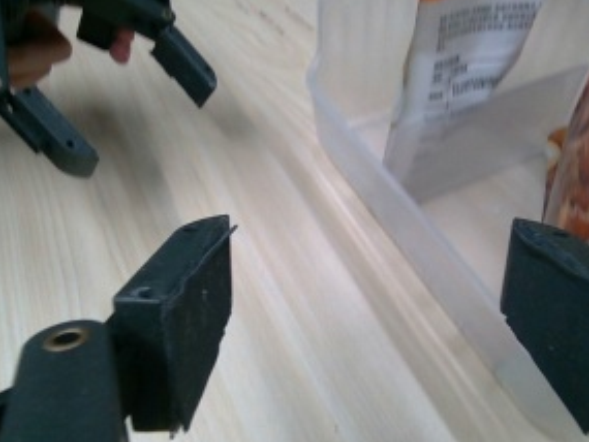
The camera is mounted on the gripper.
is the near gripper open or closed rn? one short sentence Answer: The near gripper is open, with a wide gap between its two jaws.
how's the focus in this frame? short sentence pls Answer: The image is soft and a bit blurry overall.
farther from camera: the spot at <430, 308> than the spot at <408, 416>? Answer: yes
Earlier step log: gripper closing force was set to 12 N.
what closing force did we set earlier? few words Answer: 12 N
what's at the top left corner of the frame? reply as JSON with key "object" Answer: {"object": "another black two-fingered gripper"}
